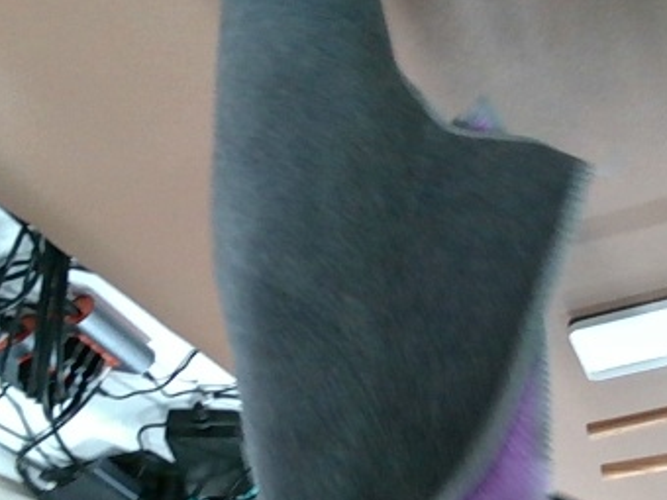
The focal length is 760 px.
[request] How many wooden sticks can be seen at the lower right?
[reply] There are two wooden sticks at the lower right.
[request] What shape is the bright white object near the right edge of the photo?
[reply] It looks like a rectangle with rounded corners, cut off by the edge of the photo.
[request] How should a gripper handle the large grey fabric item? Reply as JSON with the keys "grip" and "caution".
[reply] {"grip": "pinch an edge or a fold of the fabric", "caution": "keep the loose part from catching on the cables"}
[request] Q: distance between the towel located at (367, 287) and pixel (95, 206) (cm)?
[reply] 41.0 cm.
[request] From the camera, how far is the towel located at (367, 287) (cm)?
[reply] 19.2 cm.
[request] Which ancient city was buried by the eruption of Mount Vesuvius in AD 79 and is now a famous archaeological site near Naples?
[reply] Pompeii was buried by that eruption, as was nearby Herculaneum.
